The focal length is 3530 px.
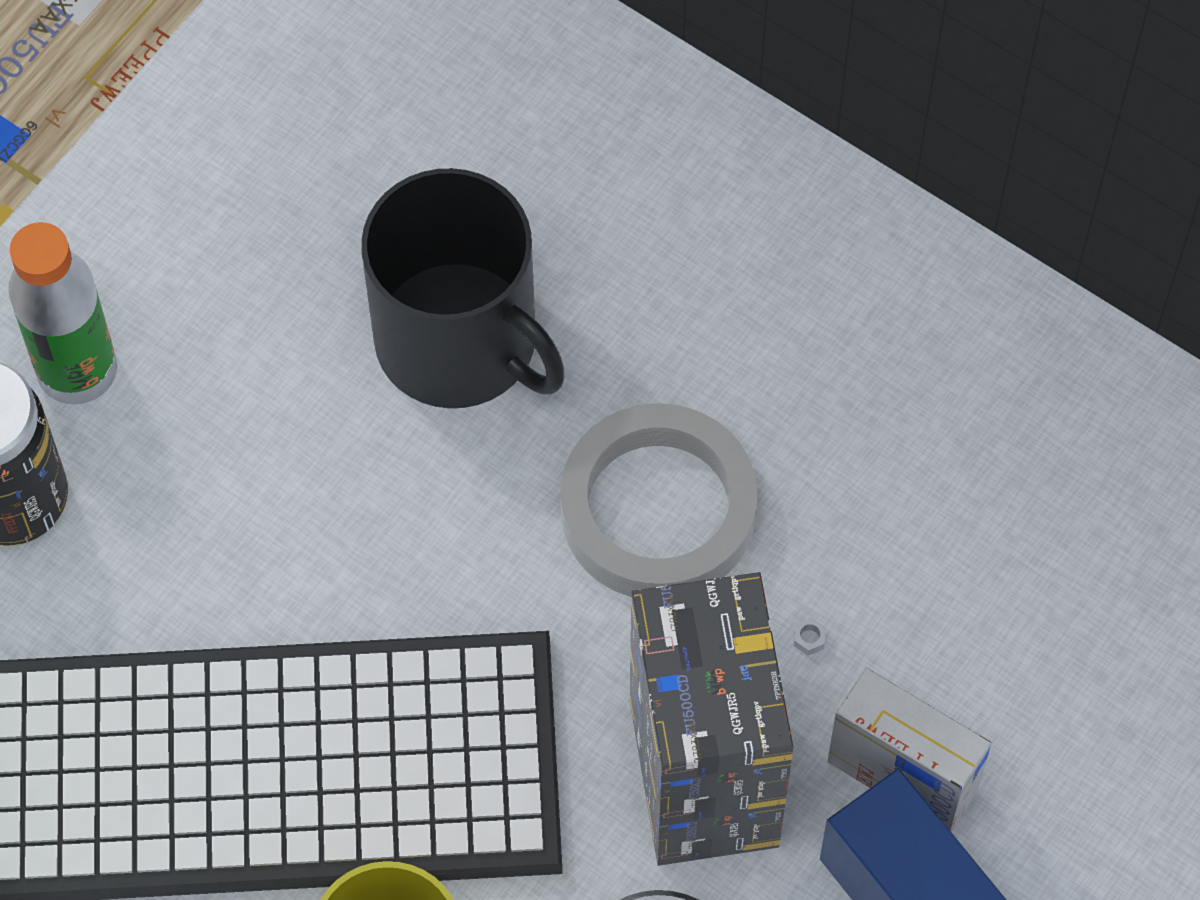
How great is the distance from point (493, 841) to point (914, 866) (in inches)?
8.55

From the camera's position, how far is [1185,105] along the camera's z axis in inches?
68.24

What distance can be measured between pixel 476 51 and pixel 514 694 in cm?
39.7

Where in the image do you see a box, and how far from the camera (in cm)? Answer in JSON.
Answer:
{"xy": [709, 718], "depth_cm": 167.8}

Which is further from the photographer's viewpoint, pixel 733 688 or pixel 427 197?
pixel 427 197

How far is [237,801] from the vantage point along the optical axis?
1808mm

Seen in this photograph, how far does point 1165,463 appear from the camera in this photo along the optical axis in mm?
1903

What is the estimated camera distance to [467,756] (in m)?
1.821

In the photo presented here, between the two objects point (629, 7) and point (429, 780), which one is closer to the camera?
point (429, 780)

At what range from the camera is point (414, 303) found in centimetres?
193.9

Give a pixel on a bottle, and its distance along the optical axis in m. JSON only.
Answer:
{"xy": [60, 316], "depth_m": 1.827}

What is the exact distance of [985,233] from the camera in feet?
6.434

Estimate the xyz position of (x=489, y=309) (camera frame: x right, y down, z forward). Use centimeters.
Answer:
(-5.7, -7.3, 182.2)

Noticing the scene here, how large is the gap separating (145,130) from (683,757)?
0.543 meters

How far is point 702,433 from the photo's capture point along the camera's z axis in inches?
74.20

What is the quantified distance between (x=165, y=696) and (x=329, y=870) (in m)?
0.129

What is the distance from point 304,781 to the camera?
1.812 m

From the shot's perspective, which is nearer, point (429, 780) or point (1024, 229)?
point (429, 780)

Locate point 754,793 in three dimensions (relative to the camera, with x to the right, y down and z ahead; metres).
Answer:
(0.076, 0.168, 1.728)
